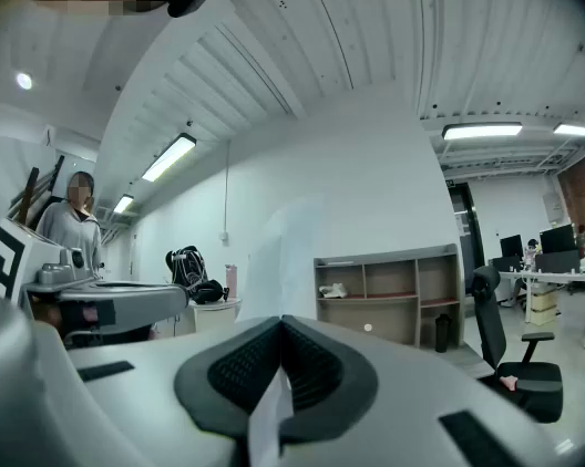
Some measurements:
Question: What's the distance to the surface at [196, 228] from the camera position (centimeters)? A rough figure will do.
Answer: Maybe 204 cm.

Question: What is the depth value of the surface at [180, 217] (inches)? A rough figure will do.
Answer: 91 in from the camera.

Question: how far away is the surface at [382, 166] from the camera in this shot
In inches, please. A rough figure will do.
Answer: Looks like 44 in.

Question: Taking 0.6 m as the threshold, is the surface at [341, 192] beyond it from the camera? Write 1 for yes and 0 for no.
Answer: 1

